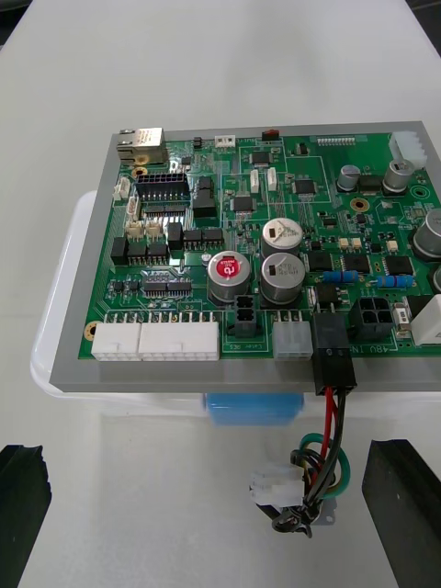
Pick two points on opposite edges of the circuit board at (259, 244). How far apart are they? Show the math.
Actual size ≈ 15.0 cm
Edges: (102, 247), (411, 243)
Apparent size = sqrt((411 - 102)^2 + (247 - 243)^2) = 309 px
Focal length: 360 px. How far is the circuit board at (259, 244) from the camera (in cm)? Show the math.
Depth = focal length * actual size / apparent size = 360 * 15.0 / 309 = 17.5 cm
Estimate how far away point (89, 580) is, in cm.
23.4
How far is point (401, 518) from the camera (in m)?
0.085
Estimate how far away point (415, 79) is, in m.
0.507
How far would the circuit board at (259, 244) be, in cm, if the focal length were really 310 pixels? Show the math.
Depth = focal length * actual size / apparent size = 310 * 15.0 / 309 = 15.0 cm
